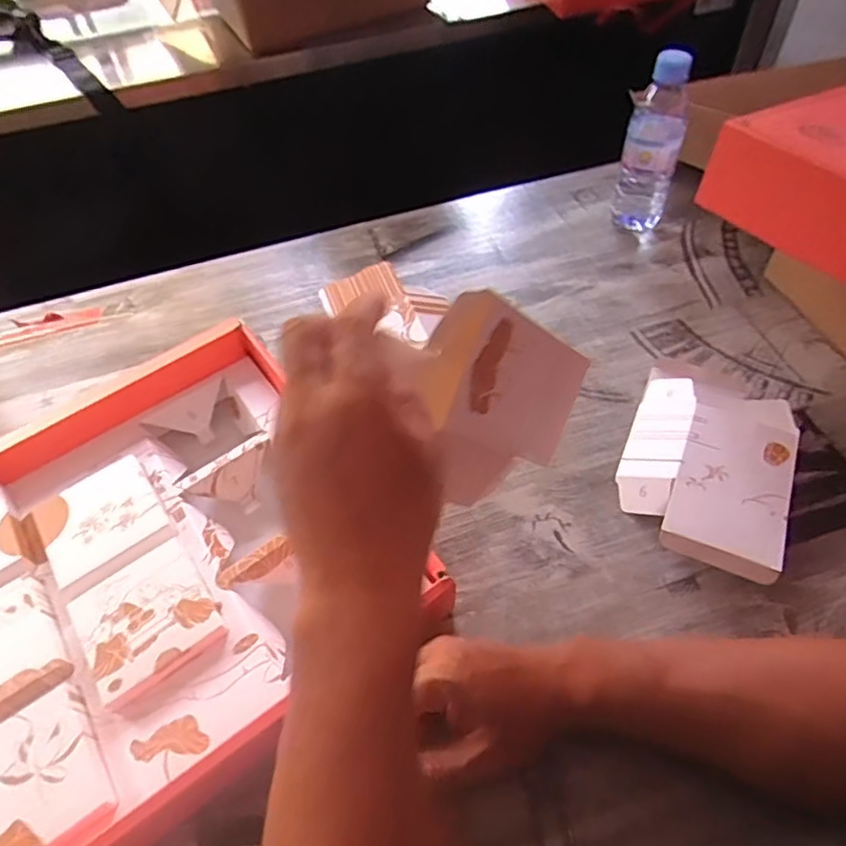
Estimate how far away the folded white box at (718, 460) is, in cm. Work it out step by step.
Endpoints: (623, 448), (790, 509)
Physical size: about 15.0 cm
Size in pixels = sqrt((790 - 623)^2 + (509 - 448)^2) = 178 px
Focal length: about 600 px
Distance from the camera = focal length * physical size / size in pixels = 600 * 15.0 / 178 = 50.6 cm
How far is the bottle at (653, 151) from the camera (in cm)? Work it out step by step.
Endpoints: (672, 47), (635, 233)
Physical size: about 20.9 cm
Size in pixels = sqrt((672 - 635)^2 + (233 - 47)^2) = 190 px
Distance from the camera = focal length * physical size / size in pixels = 600 * 20.9 / 190 = 66.0 cm
